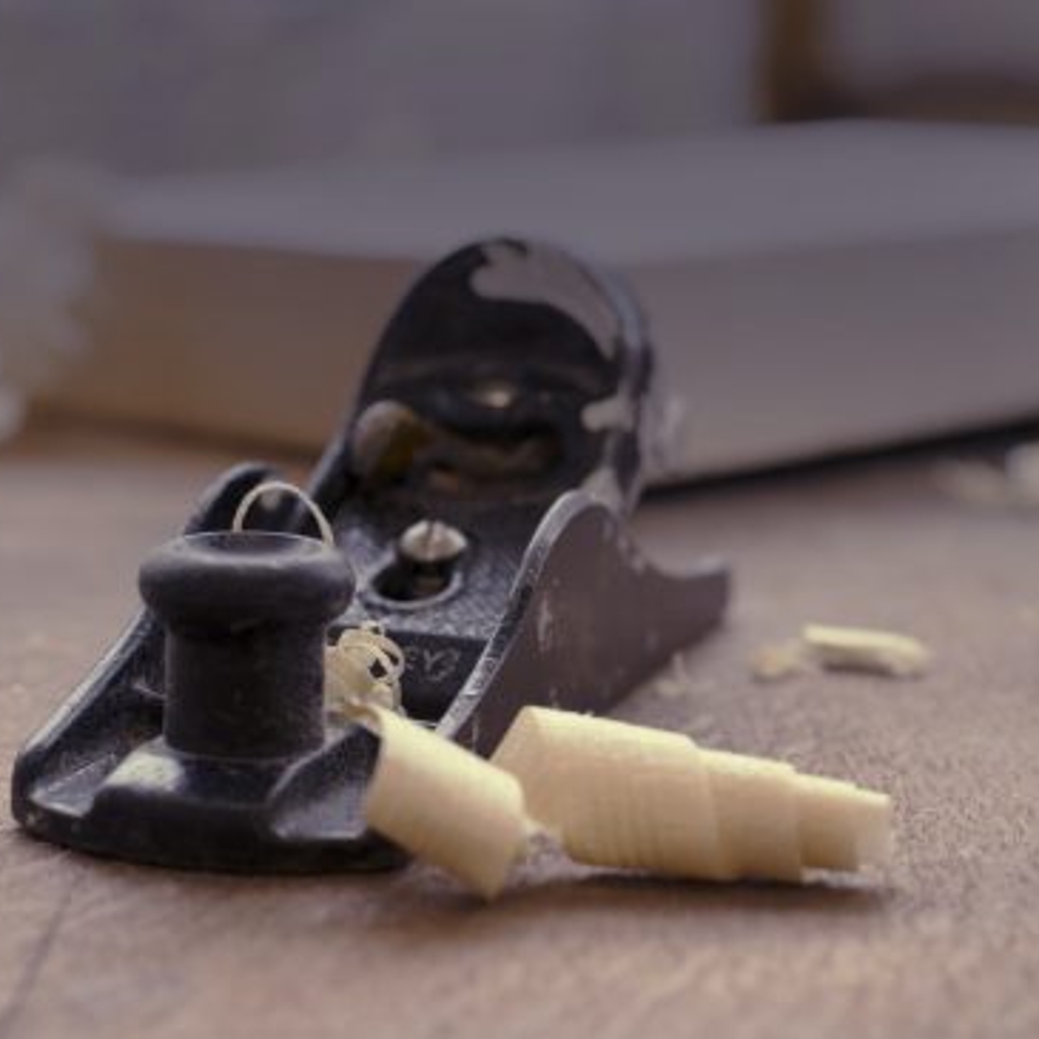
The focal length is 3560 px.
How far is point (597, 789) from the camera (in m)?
0.401
